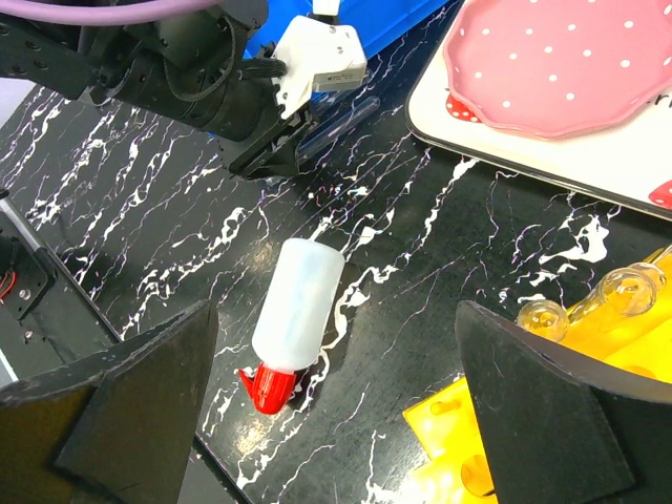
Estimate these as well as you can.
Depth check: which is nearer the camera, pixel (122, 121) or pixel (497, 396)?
Pixel (497, 396).
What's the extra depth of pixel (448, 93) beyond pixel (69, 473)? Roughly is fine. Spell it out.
Thirty-four centimetres.
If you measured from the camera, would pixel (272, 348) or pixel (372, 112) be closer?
Pixel (272, 348).
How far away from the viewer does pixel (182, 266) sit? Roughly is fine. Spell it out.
Forty-seven centimetres.
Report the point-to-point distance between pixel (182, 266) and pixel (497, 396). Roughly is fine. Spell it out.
Forty-two centimetres.
